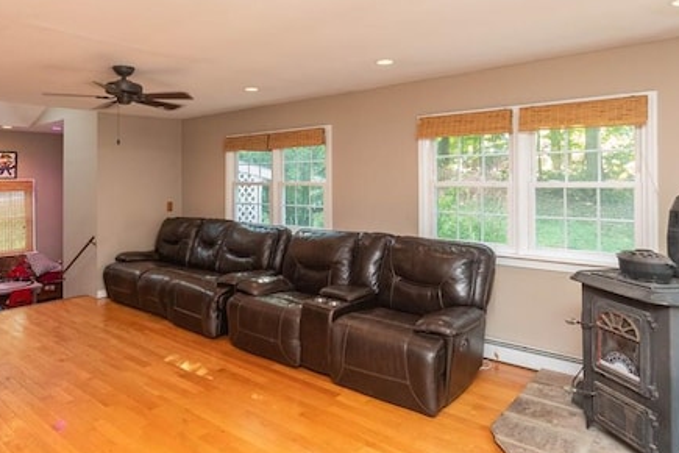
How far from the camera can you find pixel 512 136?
12.4 feet

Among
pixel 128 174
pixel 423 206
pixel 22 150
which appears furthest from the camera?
pixel 22 150

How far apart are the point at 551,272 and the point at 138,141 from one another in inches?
206

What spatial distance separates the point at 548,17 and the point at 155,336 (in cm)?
415

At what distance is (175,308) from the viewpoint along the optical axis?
15.7 feet

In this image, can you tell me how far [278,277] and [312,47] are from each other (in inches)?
85.0

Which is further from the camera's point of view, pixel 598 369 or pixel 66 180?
pixel 66 180

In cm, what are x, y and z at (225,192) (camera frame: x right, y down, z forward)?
(-149, -44, 606)

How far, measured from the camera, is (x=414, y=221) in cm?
432

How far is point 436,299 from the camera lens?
3607 millimetres

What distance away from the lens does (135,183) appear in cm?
619

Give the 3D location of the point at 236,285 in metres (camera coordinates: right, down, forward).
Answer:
(-0.97, 0.55, 4.36)

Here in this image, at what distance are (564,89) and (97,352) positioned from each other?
14.4 feet

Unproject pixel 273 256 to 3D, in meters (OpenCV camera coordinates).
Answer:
(-0.70, 0.32, 4.93)

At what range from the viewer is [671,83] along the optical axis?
312 centimetres

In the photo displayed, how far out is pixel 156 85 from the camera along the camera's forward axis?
432 centimetres

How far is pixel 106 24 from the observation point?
2.66 metres

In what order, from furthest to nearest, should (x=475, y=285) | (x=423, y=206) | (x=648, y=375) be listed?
(x=423, y=206) → (x=475, y=285) → (x=648, y=375)

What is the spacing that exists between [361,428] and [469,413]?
0.74m

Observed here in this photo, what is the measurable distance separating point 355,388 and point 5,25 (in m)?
3.18

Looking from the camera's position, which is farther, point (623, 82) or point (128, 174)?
point (128, 174)

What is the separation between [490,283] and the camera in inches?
141

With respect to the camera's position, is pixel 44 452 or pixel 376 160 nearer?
pixel 44 452
